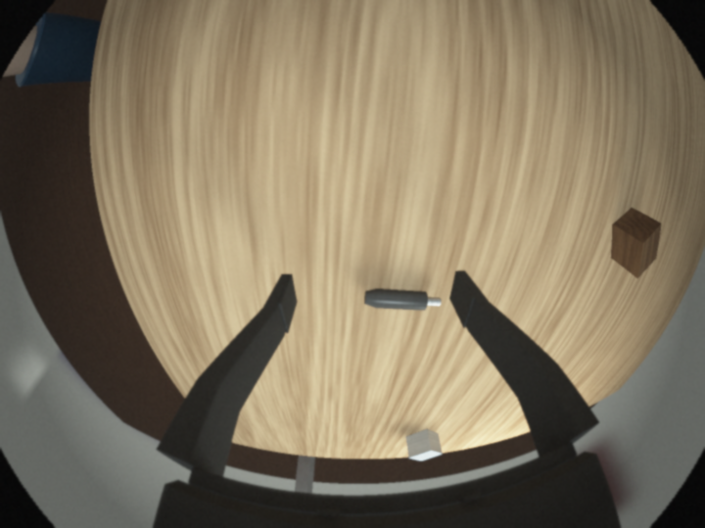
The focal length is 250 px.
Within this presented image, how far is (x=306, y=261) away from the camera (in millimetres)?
145

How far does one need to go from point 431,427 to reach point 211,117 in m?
0.380

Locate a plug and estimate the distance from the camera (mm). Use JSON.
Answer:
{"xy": [399, 299], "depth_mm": 144}

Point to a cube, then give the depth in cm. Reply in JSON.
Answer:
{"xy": [423, 445], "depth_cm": 24.6}

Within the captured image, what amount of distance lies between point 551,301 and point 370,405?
20.0 centimetres

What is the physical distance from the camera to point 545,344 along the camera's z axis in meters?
0.191

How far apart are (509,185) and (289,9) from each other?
15.7cm

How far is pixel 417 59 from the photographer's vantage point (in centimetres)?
9.0

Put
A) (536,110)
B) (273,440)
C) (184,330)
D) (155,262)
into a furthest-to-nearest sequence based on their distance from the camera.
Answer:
(273,440) → (184,330) → (155,262) → (536,110)

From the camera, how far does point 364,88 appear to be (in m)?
0.099

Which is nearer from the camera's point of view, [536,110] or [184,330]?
[536,110]

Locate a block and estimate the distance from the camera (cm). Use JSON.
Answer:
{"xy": [626, 242], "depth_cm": 11.4}

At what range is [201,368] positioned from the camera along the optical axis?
20.4cm

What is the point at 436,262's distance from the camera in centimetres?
14.5

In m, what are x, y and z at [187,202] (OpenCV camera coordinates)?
(-0.101, -0.038, 0.125)

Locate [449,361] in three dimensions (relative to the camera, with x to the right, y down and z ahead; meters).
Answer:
(0.084, 0.084, 0.192)

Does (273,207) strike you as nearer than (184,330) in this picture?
Yes

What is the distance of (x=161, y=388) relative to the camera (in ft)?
5.163

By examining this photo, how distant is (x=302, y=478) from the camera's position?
1.460m

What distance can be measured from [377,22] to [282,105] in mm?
66
